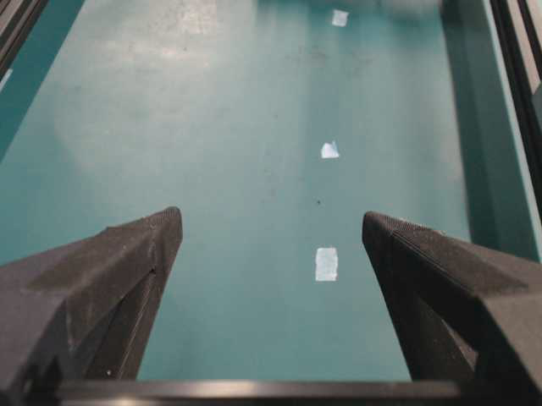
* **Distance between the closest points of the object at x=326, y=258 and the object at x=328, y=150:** 5.8 centimeters
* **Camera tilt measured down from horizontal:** 54 degrees
